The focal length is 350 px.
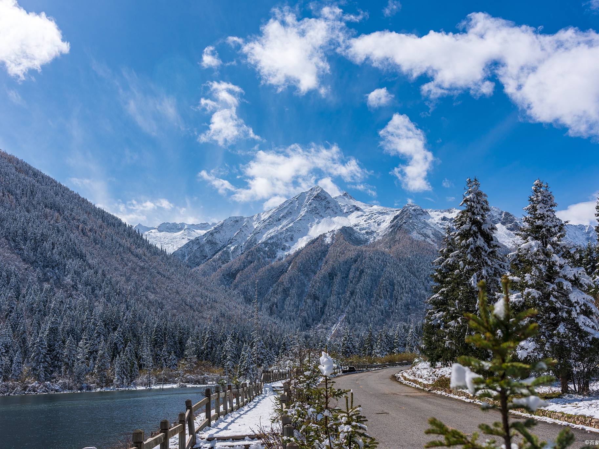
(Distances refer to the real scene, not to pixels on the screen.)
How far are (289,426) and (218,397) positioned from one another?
1011cm

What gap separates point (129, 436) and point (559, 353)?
25.3m

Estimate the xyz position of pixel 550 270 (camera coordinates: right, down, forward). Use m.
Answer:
(10.88, 2.01, 15.29)

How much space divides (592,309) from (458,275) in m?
7.52

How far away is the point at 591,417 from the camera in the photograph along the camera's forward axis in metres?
10.1

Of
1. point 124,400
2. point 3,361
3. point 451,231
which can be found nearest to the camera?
point 451,231

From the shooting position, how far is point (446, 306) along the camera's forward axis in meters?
23.7

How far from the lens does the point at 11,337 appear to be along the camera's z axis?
73479 millimetres

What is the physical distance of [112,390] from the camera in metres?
69.0

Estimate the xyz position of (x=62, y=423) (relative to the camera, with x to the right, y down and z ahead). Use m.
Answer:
(-21.05, 17.68, 31.30)

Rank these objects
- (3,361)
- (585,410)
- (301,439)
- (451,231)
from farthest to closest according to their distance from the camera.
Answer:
1. (3,361)
2. (451,231)
3. (585,410)
4. (301,439)

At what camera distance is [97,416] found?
1337 inches

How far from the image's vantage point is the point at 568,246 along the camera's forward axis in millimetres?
15550

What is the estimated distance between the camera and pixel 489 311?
2588 mm

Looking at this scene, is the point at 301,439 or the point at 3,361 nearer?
the point at 301,439

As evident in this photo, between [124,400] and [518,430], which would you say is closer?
[518,430]

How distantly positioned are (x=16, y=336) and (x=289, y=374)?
73.3 metres

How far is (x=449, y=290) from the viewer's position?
2344 centimetres

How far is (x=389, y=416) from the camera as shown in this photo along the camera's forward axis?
1307 centimetres

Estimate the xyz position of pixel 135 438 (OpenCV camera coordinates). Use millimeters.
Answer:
(-3018, 3932, 6483)

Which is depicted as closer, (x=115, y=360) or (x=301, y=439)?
(x=301, y=439)

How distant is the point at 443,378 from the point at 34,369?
75854 millimetres

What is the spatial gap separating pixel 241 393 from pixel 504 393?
1847 centimetres
